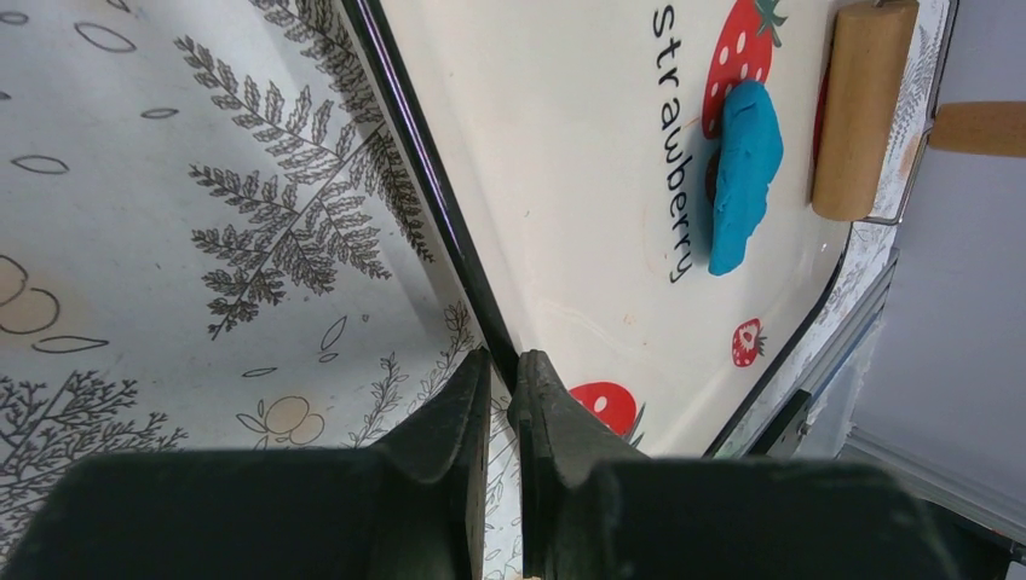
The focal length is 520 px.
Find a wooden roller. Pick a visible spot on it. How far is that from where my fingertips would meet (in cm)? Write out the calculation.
Where the fingertips would meet: pixel (508, 361), depth ≈ 14.9 cm
Wooden roller: pixel (874, 27), depth ≈ 23.5 cm
Forward = object depth − fingertip depth = 23.5 − 14.9 = 8.6 cm
Right of the fingertips ≈ 16.6 cm
Down from the fingertips ≈ -14.1 cm
Total distance = √(forward² + right² + down²) = √(8.6² + 16.6² + (-14.1)²) = 23.4 cm
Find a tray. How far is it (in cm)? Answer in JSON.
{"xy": [546, 97], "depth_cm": 14.1}
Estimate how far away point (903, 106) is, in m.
0.374
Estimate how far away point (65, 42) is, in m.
0.076
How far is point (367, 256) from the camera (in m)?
0.120
